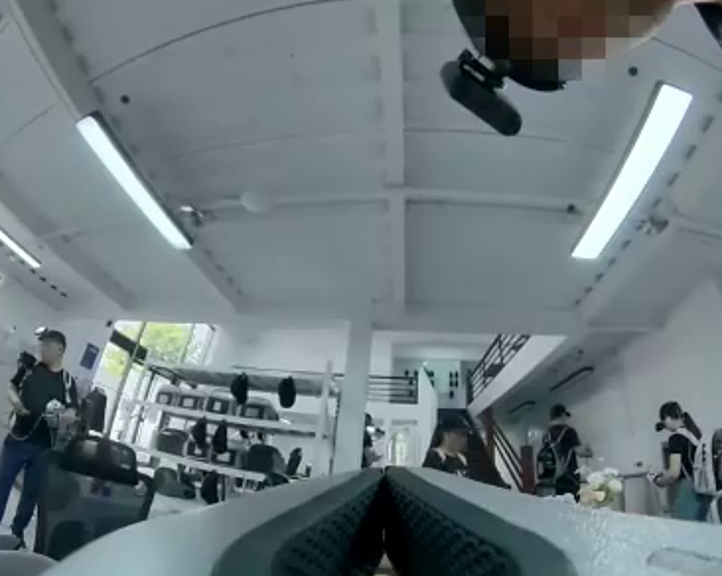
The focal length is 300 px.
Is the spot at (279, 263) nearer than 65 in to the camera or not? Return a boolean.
false
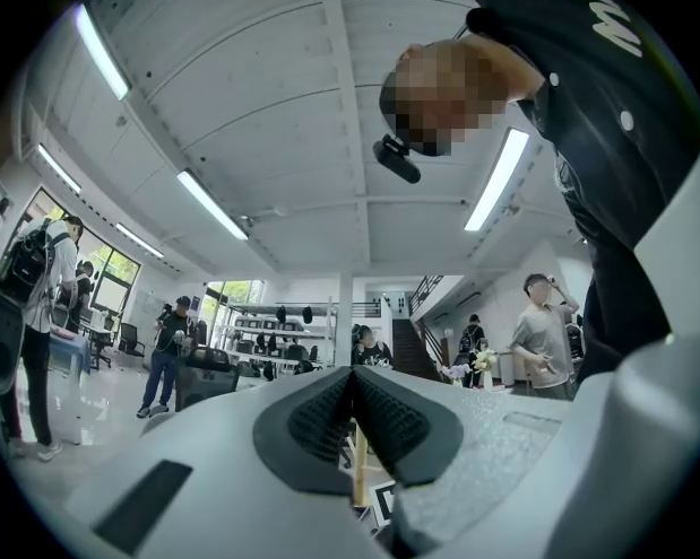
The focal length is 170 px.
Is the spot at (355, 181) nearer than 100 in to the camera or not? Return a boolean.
true
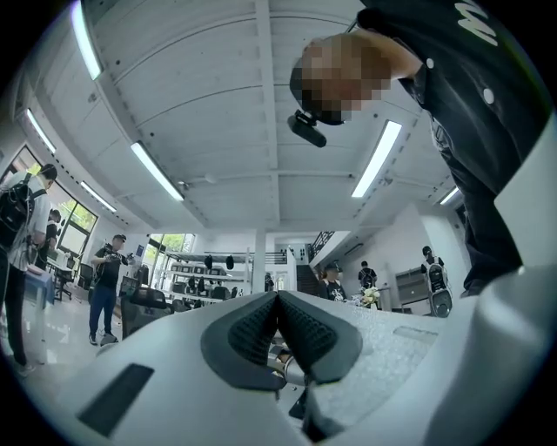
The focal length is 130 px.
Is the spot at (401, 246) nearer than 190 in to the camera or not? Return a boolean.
true
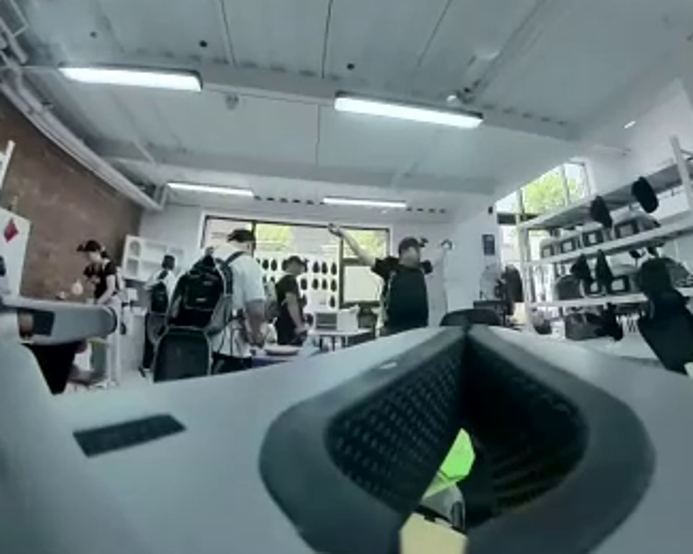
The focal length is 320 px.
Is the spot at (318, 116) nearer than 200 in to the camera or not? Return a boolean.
true
